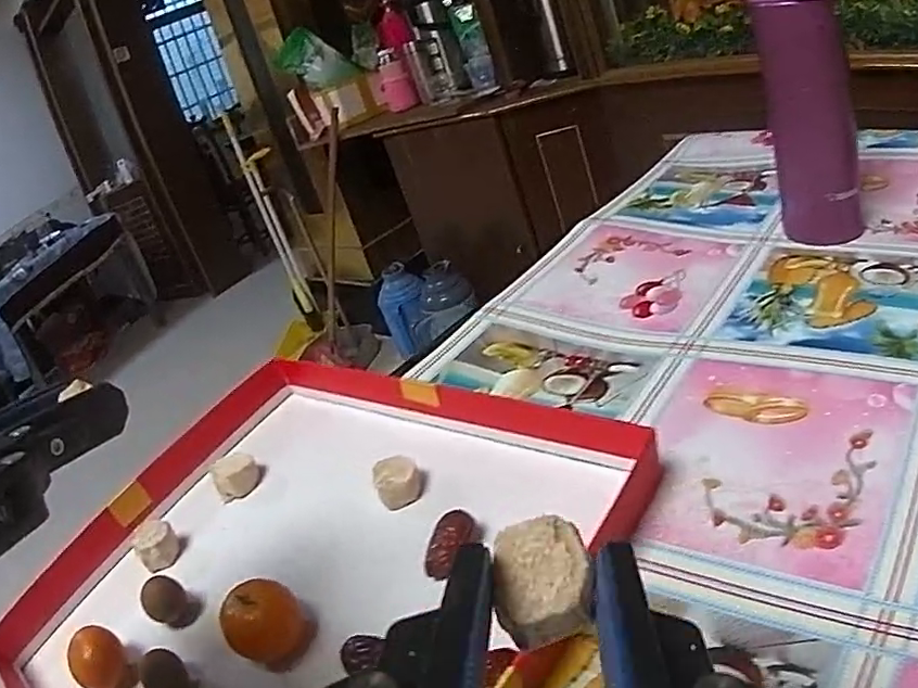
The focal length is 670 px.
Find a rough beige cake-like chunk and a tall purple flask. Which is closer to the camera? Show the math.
Rough beige cake-like chunk: at (534, 577), depth ≈ 12.2 cm
Tall purple flask: at (801, 84), depth ≈ 37.5 cm
Depths: 12.2 < 37.5
Closer to the camera: rough beige cake-like chunk
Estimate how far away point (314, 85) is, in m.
1.76
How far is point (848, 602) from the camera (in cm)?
21.5
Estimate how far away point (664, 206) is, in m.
0.54
